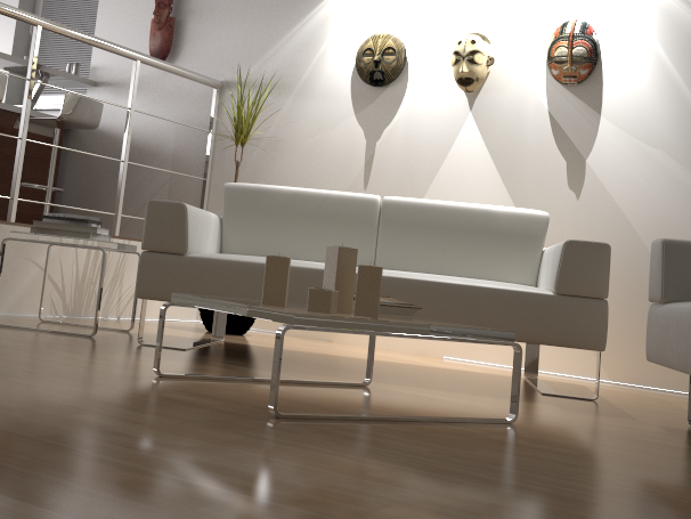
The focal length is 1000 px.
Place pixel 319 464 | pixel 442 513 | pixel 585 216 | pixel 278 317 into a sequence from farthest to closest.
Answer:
pixel 585 216 → pixel 278 317 → pixel 319 464 → pixel 442 513

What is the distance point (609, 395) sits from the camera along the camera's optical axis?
421 centimetres

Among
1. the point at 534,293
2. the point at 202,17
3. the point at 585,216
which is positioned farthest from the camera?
the point at 202,17

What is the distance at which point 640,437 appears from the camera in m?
2.91

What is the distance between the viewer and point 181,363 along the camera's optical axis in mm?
3479

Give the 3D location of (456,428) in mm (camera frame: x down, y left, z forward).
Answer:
(422, -278, 2643)

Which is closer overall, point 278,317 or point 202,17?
point 278,317

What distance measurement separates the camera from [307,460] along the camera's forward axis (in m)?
1.93

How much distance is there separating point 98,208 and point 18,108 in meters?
0.84

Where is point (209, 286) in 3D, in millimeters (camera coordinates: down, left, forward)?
(104, 527, 3863)

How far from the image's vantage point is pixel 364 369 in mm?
4106

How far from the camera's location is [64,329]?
438cm

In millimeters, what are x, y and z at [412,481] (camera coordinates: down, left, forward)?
(389, -115, 1851)

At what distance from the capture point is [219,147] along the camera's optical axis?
6.13 metres

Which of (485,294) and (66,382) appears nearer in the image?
(66,382)

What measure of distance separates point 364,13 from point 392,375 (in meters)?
2.54

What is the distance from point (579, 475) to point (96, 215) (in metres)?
5.00

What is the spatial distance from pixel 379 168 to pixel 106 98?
86.2 inches

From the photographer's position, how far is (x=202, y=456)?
6.03 feet

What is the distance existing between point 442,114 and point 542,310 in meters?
1.90

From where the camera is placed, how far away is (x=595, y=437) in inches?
110

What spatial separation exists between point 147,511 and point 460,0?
4.44 m

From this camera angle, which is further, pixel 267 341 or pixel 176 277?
pixel 267 341
